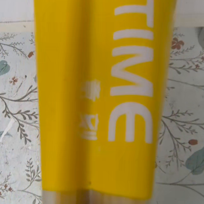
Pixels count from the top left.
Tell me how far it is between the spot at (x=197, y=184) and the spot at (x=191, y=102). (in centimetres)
About 7.7cm
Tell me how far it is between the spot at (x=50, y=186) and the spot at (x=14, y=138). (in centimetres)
About 18.8cm
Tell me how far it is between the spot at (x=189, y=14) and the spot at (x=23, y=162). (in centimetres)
About 21.3cm
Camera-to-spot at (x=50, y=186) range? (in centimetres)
About 7.1cm
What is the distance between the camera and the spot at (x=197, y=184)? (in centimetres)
About 19.8cm
